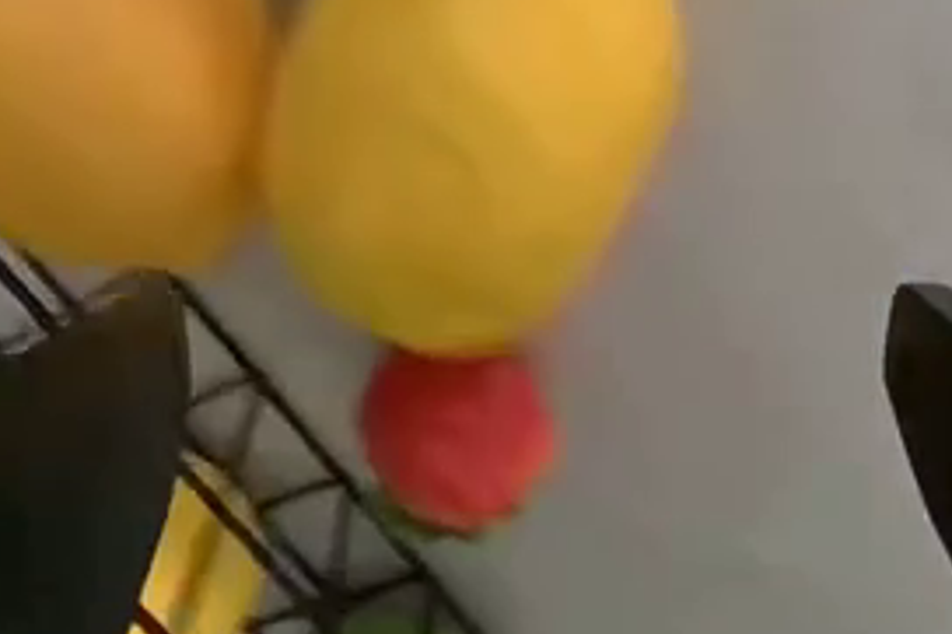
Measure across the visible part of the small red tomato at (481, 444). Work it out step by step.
Actual span ≈ 3.1 cm
Edges: (367, 438), (556, 448)
Span in the image = √((556 − 367)² + (448 − 438)²) = 189 px
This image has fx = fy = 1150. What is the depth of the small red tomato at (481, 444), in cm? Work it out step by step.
Distance from the camera = focal length × actual span / span in the image = 1150 × 3.1 / 189 = 18.9 cm
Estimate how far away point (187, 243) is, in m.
0.161
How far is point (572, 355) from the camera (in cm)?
20.4
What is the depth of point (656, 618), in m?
0.231
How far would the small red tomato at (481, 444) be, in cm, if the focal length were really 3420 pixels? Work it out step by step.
Distance from the camera = focal length × actual span / span in the image = 3420 × 3.1 / 189 = 56.1 cm
